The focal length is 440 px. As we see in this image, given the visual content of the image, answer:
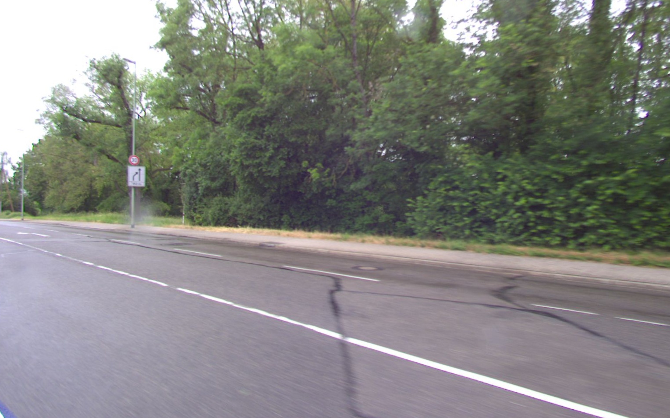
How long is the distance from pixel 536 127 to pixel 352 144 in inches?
337

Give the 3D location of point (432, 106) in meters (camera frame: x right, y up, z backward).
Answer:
(3.74, 3.85, -16.63)

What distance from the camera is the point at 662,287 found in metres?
7.98

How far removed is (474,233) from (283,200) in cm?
1319

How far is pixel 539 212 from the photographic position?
41.9 ft

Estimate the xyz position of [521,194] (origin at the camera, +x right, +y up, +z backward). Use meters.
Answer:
(5.45, 0.41, -12.65)

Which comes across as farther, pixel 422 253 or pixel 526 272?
pixel 422 253

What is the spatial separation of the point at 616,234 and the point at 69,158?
214ft

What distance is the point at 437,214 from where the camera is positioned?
16397 mm

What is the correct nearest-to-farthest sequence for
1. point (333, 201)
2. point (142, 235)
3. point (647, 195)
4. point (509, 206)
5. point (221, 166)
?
point (647, 195) < point (509, 206) < point (333, 201) < point (142, 235) < point (221, 166)

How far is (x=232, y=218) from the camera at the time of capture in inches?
1019

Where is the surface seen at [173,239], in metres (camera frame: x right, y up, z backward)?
(-7.91, -1.43, -21.61)

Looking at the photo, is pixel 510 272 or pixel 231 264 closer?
pixel 510 272

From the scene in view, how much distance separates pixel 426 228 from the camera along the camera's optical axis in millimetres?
16352

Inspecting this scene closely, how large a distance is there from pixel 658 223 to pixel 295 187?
1708 cm

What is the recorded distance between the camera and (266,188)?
27.8 metres

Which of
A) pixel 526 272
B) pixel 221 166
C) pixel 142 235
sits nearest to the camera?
pixel 526 272

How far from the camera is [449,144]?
54.9ft

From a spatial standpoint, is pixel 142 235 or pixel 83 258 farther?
pixel 142 235

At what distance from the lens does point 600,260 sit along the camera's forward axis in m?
10.7

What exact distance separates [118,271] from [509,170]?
11.1m

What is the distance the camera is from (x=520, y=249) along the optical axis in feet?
40.2

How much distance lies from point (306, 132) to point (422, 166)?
7.18 metres
